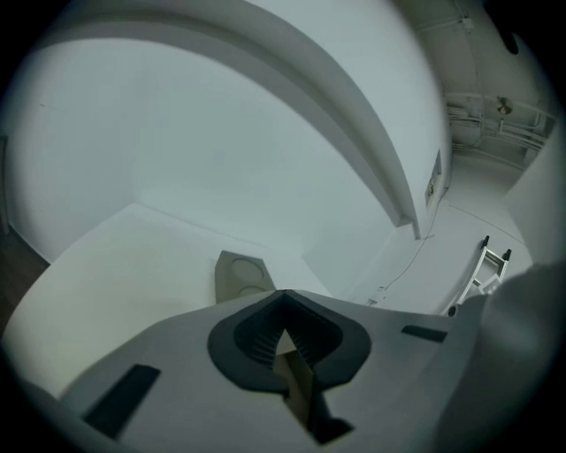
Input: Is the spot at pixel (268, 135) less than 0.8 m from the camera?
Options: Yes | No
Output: Yes
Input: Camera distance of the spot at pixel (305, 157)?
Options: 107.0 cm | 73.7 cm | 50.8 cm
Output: 50.8 cm
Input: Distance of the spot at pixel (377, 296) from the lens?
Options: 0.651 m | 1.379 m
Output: 1.379 m
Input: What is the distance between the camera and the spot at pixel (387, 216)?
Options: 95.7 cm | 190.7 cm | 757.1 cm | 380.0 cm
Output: 95.7 cm
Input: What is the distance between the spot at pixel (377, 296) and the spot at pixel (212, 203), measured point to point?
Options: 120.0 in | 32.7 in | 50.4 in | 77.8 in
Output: 77.8 in
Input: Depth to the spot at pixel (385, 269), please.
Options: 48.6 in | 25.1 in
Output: 48.6 in
